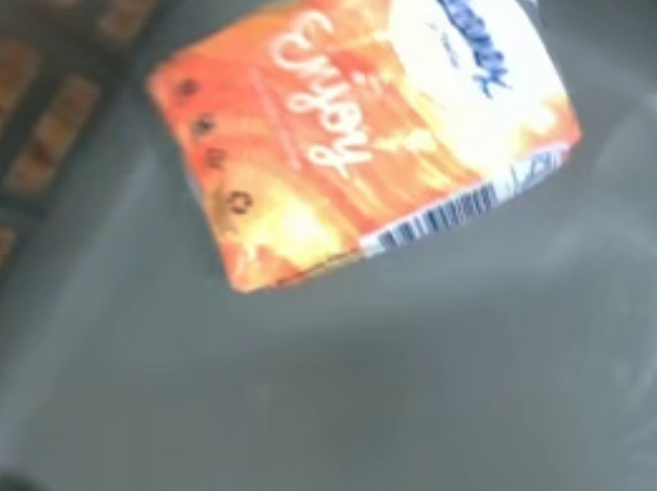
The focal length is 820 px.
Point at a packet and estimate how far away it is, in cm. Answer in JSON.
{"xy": [366, 112], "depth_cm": 16.2}
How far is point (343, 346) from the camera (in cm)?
18.3
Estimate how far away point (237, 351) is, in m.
0.186
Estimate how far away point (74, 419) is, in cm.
19.1
